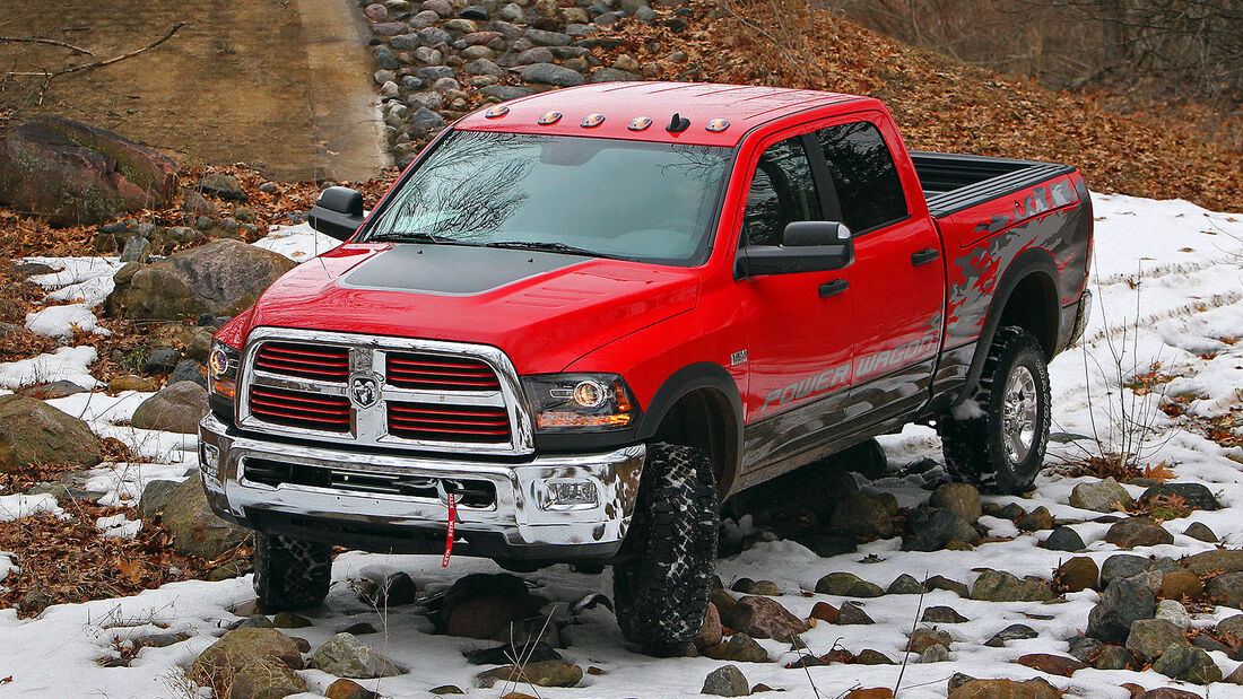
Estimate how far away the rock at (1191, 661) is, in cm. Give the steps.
Opposite edges: (1155, 661), (1222, 678)
True span ~ 24.3 cm
Span in pixels = sqrt((1222 - 1155)**2 + (678 - 661)**2) = 69 px
Focal length ~ 2970 px
Depth = focal length * true span / span in pixels = 2970 * 24.3 / 69 = 1046.0 cm
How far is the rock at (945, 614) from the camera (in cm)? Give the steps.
Opposite edges: (921, 618), (968, 619)
True span ~ 19.1 cm
Span in pixels = sqrt((968 - 921)**2 + (619 - 618)**2) = 47 px
Depth = focal length * true span / span in pixels = 2970 * 19.1 / 47 = 1207.0 cm
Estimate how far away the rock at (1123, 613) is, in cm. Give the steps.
Opposite edges: (1142, 583), (1103, 642)
True span ~ 27.5 cm
Span in pixels = sqrt((1142 - 1103)**2 + (642 - 583)**2) = 71 px
Depth = focal length * true span / span in pixels = 2970 * 27.5 / 71 = 1150.4 cm
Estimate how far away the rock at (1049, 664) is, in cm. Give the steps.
Opposite edges: (1018, 657), (1085, 667)
True span ~ 24.4 cm
Span in pixels = sqrt((1085 - 1018)**2 + (667 - 657)**2) = 68 px
Depth = focal length * true span / span in pixels = 2970 * 24.4 / 68 = 1065.7 cm
